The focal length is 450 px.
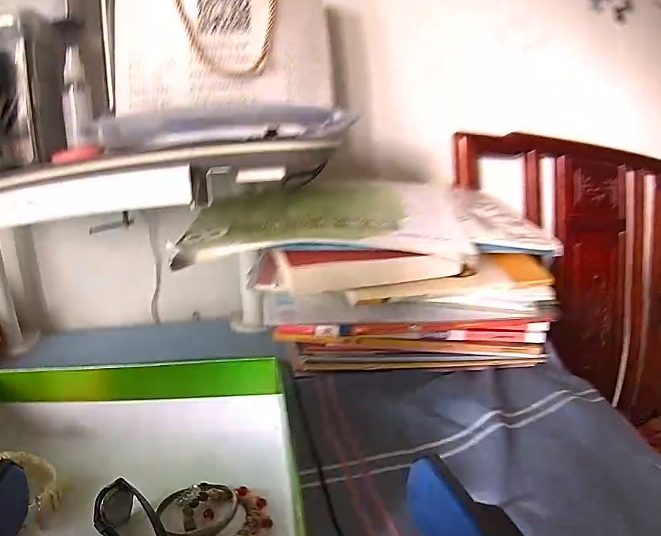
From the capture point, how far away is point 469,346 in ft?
1.534

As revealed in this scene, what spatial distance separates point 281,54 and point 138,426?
1.351 ft

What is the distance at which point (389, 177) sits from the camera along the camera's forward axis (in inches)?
26.40

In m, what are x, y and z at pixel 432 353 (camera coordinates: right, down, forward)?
(0.110, 0.086, 0.469)

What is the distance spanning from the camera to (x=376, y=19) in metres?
0.598

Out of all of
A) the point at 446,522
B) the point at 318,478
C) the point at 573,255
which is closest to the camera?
the point at 446,522

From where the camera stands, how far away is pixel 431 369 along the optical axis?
464mm

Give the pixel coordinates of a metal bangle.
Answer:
(195, 508)

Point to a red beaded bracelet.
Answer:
[247, 526]

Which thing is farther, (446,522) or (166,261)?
(166,261)

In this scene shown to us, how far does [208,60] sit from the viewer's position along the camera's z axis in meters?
0.443

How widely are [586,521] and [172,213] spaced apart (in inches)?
23.36

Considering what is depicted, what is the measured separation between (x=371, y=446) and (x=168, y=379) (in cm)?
17.9

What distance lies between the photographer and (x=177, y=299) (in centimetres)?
63.4

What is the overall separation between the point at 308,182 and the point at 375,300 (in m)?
0.207

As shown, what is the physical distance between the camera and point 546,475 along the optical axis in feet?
1.047

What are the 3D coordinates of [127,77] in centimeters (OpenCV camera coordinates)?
(-20.9, -21.9, 43.5)

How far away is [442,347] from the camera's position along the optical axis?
0.468 m

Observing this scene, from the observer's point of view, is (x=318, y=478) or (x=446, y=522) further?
(x=318, y=478)
